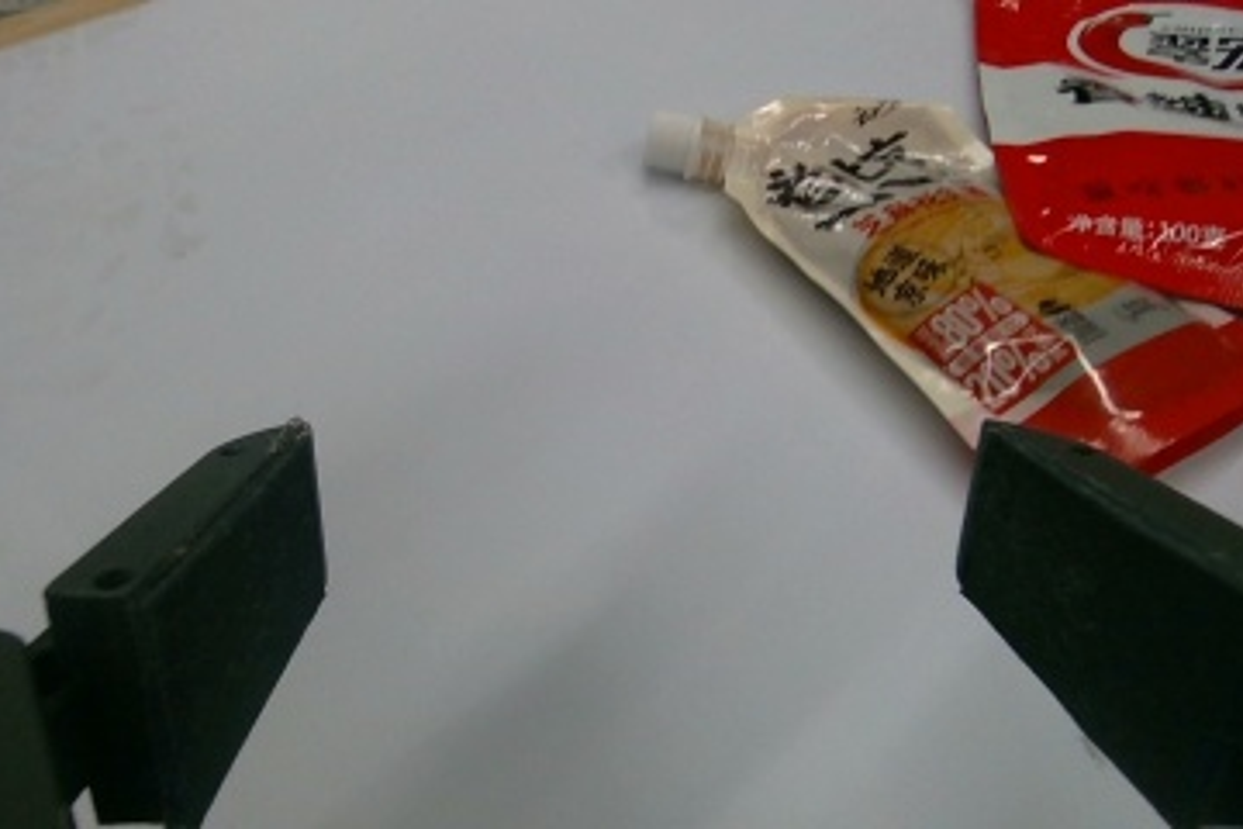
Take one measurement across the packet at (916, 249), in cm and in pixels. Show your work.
True size ≈ 15.9 cm
Endpoints: (734, 124), (1201, 444)
Size in the image = sqrt((1201 - 734)^2 + (444 - 124)^2) = 566 px
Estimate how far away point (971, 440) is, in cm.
17.0
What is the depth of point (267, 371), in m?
0.205
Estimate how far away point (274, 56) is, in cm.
31.0
